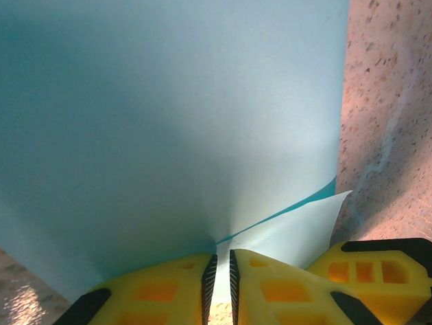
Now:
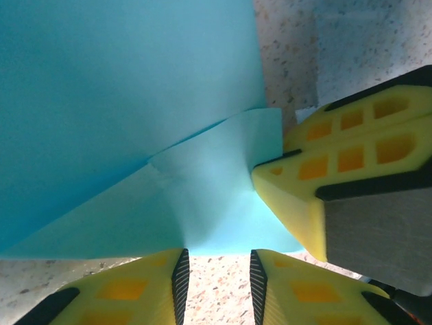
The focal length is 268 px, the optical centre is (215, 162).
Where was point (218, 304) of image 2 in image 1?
out of view
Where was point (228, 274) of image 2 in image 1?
hidden
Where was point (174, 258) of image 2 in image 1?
on the gripper
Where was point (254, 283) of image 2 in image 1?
on the gripper
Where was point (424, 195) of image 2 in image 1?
out of view
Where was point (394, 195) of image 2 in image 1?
out of view
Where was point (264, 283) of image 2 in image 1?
on the gripper
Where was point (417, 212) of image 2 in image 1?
out of view
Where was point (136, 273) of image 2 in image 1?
on the gripper
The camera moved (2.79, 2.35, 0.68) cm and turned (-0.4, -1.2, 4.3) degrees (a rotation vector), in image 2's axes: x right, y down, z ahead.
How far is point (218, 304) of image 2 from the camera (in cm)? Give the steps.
Match in image 1: out of view, so can't triangulate
Estimated depth ≈ 14.2 cm
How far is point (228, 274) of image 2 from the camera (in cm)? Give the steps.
Match in image 1: hidden, so can't triangulate
Estimated depth ≈ 13.5 cm
